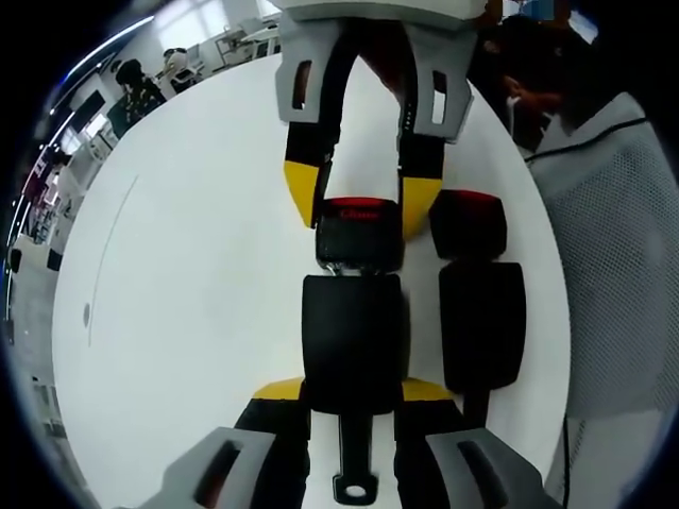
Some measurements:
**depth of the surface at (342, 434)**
91 millimeters, roughly.

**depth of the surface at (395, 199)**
164 millimeters, roughly.

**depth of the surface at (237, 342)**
136 millimeters, roughly.

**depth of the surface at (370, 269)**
131 millimeters, roughly.

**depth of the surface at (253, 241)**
164 millimeters, roughly.

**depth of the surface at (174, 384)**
127 millimeters, roughly.

